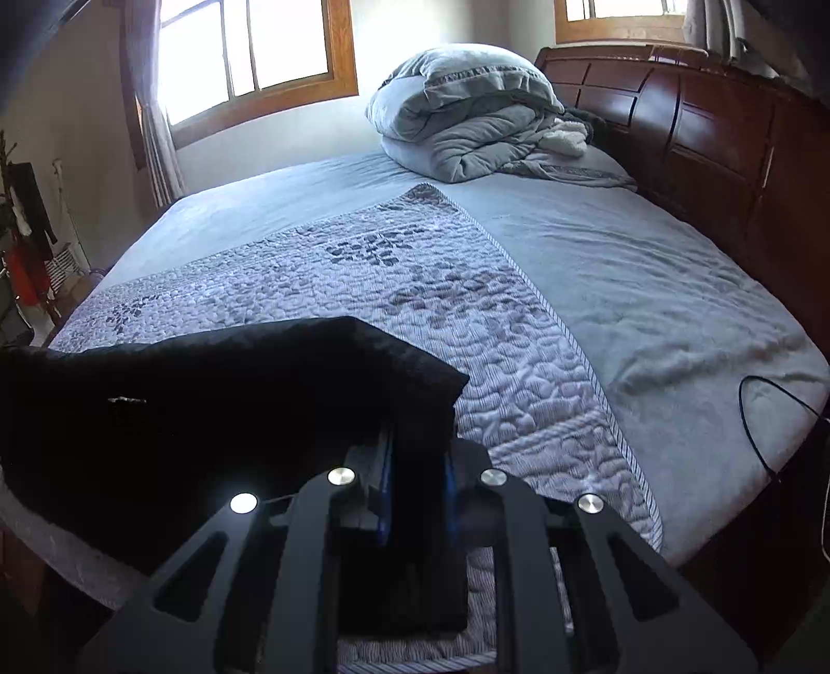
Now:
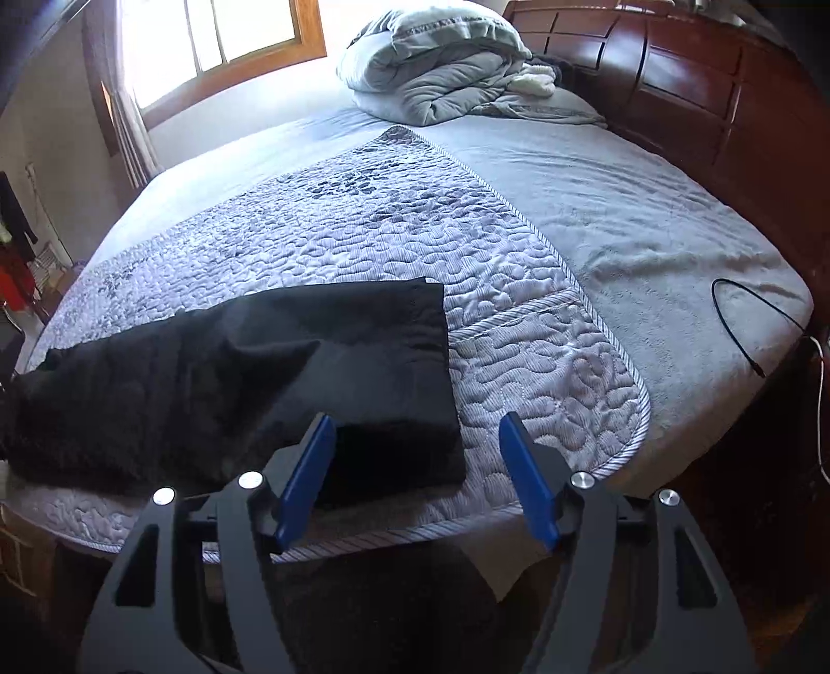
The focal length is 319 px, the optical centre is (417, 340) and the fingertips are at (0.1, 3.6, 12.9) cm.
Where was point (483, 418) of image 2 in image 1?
[490, 562]
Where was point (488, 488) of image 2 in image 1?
[487, 632]
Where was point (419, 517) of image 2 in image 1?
[417, 654]
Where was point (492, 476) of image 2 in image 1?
[493, 622]
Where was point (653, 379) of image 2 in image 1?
[668, 509]
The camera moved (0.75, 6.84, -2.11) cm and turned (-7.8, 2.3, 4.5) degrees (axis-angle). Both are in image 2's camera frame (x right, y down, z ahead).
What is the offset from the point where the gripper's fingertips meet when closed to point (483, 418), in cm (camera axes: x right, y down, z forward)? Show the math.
In image 1: (490, 562)
Lens distortion: too large to triangulate
Depth ≈ 21.8 cm
Right of the camera ≈ 4.7 cm
Down from the camera ≈ 5.5 cm
From the fingertips = (right, down, depth) − fingertips = (4.7, 5.5, 21.8) − (0.1, 3.6, 12.9) = (4.6, 1.9, 8.9) cm
Between the fingers? no
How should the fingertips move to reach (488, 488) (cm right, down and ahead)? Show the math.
In image 1: (487, 632)
Lens distortion: too large to triangulate
Depth ≈ 17.8 cm
Right of the camera ≈ 4.4 cm
Down from the camera ≈ 9.1 cm
From the fingertips = (right, down, depth) − fingertips = (4.4, 9.1, 17.8) − (0.1, 3.6, 12.9) = (4.3, 5.5, 4.9) cm
Between the fingers? no
